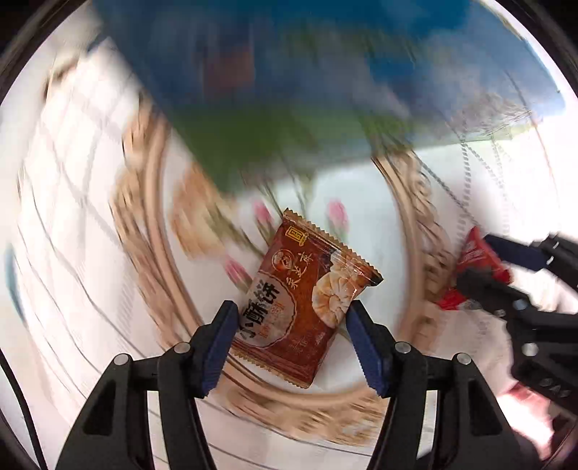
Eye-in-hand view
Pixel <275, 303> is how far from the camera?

106 mm.

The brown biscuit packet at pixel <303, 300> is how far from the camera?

106 mm.

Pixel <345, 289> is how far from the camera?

105 mm.

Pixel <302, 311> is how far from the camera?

105 mm.

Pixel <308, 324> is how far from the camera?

105 mm.

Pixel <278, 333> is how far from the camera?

106 mm.

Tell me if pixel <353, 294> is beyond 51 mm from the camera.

Yes.

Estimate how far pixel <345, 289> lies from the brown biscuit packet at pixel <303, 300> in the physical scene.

21 mm.

